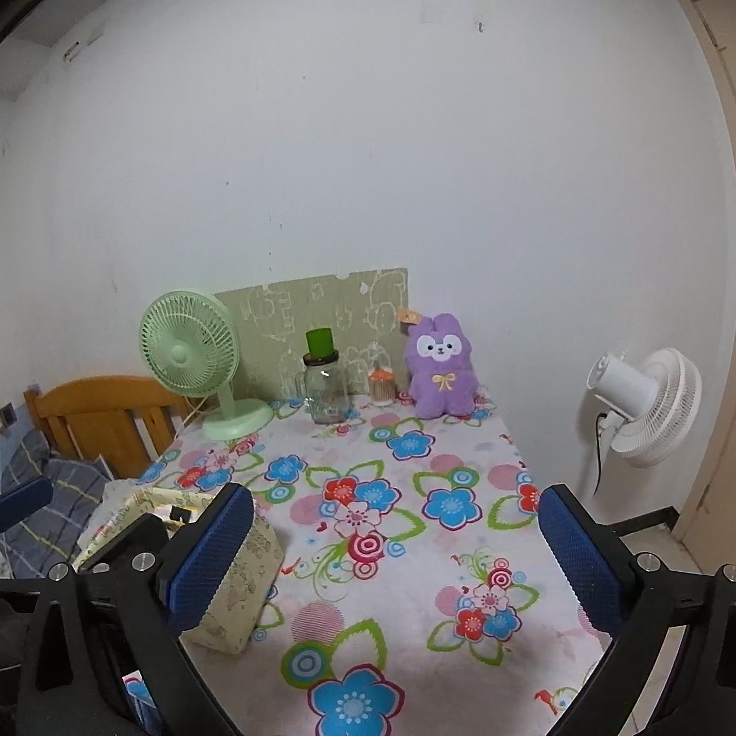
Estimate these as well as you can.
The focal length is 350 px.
> Does the width of the purple plush fall short of 0.3 meters?
yes
> Relative position in the image: is the purple plush right or left of the green desk fan?
right
> The green desk fan is the target. Which way does the green lid have to move in the image to reach it, right or left?
left
